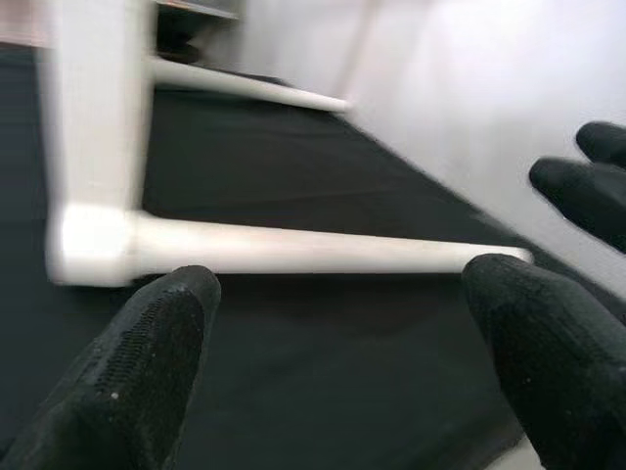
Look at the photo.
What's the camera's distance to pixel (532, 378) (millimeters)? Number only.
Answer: 71
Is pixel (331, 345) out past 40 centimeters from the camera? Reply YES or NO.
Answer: NO
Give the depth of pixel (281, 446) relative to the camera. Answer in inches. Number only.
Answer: 7.8
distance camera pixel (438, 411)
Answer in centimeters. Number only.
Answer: 24.8
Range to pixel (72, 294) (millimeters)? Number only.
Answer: 231
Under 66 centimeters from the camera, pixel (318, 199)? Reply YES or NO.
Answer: YES
